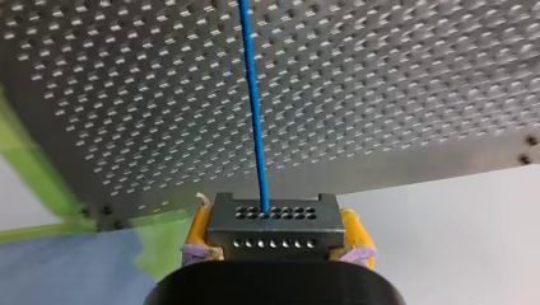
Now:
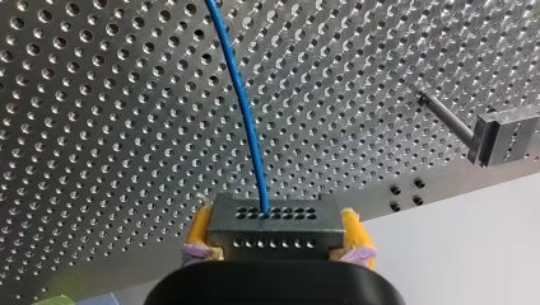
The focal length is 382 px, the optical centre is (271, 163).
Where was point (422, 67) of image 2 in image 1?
out of view
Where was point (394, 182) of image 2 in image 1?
[533, 132]
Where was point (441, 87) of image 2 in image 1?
out of view
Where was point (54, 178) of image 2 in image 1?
[203, 91]
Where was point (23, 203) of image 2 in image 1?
[170, 114]
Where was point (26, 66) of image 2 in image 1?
out of view
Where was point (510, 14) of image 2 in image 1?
out of view
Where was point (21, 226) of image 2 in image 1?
[162, 137]
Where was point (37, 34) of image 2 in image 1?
out of view
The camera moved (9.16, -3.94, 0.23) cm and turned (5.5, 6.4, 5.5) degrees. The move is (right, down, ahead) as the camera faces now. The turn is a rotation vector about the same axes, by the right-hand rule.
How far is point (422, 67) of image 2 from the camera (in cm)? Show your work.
Same point in image 1: out of view, so can't triangulate
Depth ≈ 36.3 cm
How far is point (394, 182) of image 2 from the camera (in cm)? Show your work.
Same point in image 1: (533, 132)
Lens distortion: small
Without the rotation = (533, 132) rotated by (-5.5, -6.4, -5.5) degrees = (471, 148)
Shift in x = 471 − 394 = 77 px
Pixels from centre = 471 − 271 = 200 px
Depth = (focal length × move right − pixels from centre × move ahead) / shift = (382 × 9.16 − 200 × 0.23) / 77 = (3499.12 − 46) / 77 = 3453.12 / 77 = 44.8 cm
